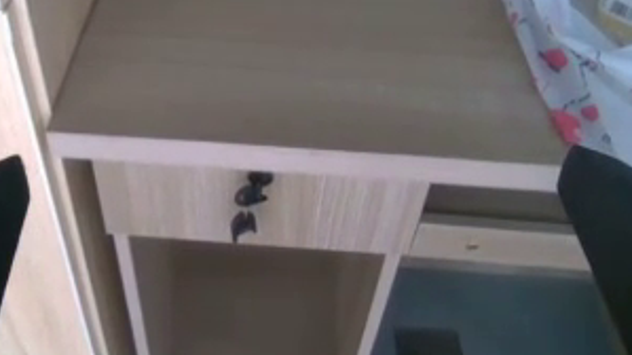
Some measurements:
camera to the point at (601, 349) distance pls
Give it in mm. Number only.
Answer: 1227
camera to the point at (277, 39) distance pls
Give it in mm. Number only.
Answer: 641
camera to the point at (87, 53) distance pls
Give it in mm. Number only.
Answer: 601
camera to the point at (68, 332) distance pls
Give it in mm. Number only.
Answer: 736
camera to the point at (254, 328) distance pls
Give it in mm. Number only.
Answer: 1065
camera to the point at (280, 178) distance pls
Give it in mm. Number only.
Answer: 582
